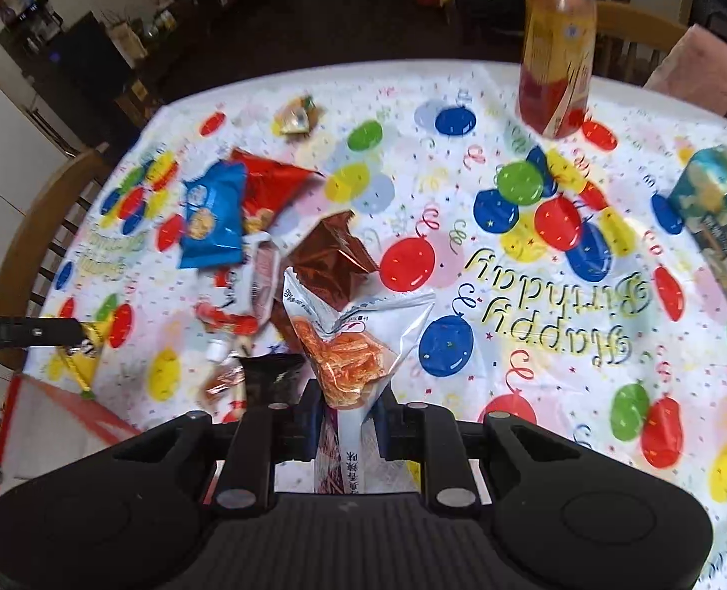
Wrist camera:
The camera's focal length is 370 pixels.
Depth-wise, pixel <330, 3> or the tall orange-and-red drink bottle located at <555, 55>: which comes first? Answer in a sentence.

In this photo, of pixel <330, 3> and the tall orange-and-red drink bottle located at <555, 55>, the one closer to the camera is the tall orange-and-red drink bottle located at <555, 55>.

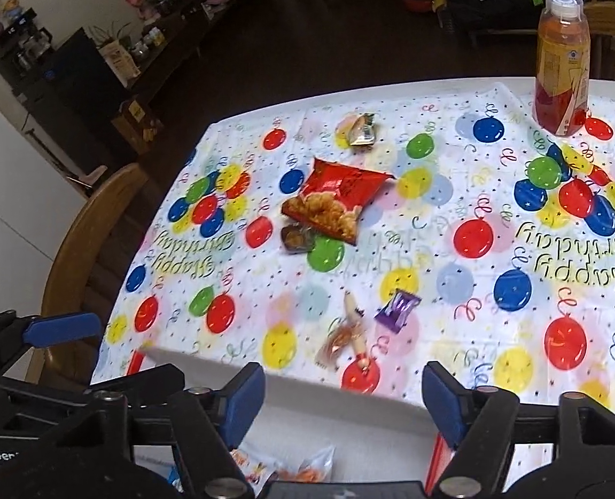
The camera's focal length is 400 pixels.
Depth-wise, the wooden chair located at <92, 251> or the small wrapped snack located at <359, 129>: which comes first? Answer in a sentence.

In this photo, of the wooden chair located at <92, 251> and the small wrapped snack located at <359, 129>, the one closer to the camera is the small wrapped snack.

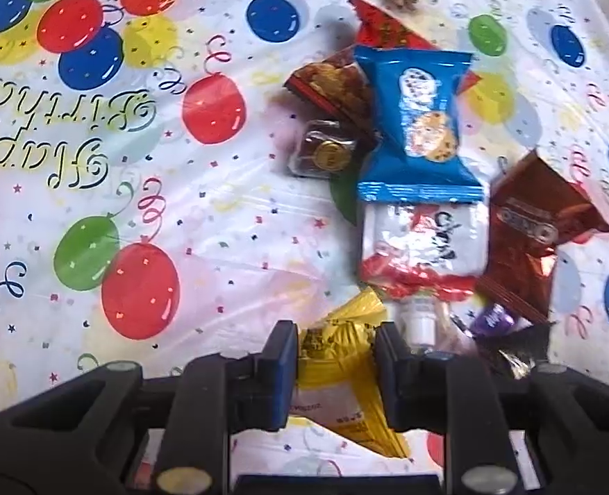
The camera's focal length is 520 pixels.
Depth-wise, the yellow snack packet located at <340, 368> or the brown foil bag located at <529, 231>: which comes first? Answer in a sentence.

In this photo, of the yellow snack packet located at <340, 368> and the brown foil bag located at <529, 231>, the one closer to the camera is the yellow snack packet.

